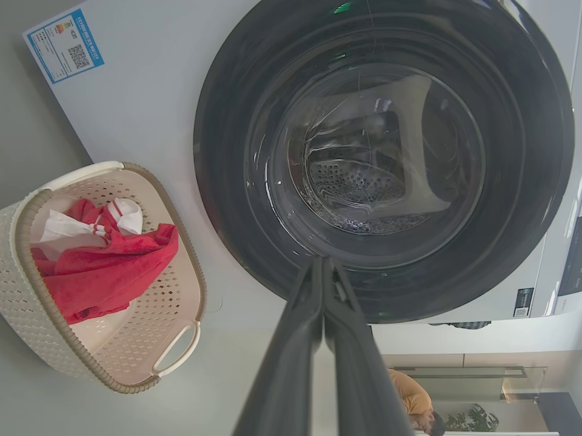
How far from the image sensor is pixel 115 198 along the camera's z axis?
1.158 ft

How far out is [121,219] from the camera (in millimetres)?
345

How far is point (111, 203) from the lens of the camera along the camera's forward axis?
350 millimetres

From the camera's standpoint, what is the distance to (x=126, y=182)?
1.130 feet
